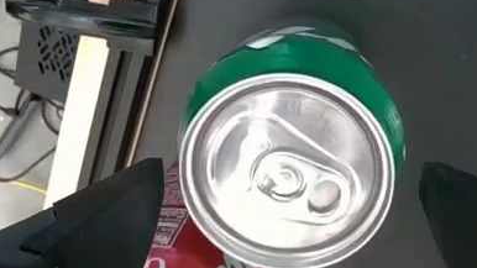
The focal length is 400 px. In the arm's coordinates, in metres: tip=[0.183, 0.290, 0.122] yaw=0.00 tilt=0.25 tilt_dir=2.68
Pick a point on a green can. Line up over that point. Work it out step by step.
Green can: pixel (292, 151)
Where the gripper would land: (296, 180)
Offset right in the image ≈ 0.000 m
Offset up in the image ≈ 0.013 m
Image right, in the arm's axes = (cos(yaw), sin(yaw)) = (cos(0.00), sin(0.00)) = (1.000, 0.000)
Image up, in the arm's axes = (-sin(yaw), cos(yaw)) = (0.000, 1.000)
Move = offset right × image right + offset up × image up = 0.000 × (1.000, 0.000) + 0.013 × (0.000, 1.000) = (0.000, 0.013) m
Target = tip + move = (0.183, 0.290) + (0.000, 0.013) = (0.183, 0.303) m
Distance to move = √(0.000² + 0.013²) = 0.013 m
Lined up already (within 0.02 m)? 0.013 < 0.02, so yes
